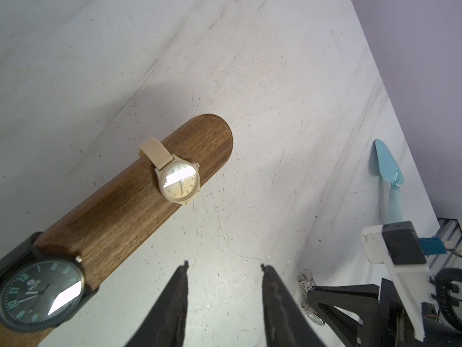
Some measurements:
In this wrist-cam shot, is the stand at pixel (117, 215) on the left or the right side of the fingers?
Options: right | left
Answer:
left
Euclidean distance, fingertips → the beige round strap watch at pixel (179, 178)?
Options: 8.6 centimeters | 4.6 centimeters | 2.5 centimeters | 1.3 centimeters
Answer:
8.6 centimeters
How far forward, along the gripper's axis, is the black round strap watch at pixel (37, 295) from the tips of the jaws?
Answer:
1.2 centimeters
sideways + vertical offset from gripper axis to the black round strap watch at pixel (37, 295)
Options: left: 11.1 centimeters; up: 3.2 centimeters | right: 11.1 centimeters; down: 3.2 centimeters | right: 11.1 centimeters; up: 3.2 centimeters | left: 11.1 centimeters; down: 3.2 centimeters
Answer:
left: 11.1 centimeters; down: 3.2 centimeters
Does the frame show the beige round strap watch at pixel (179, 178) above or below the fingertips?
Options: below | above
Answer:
above
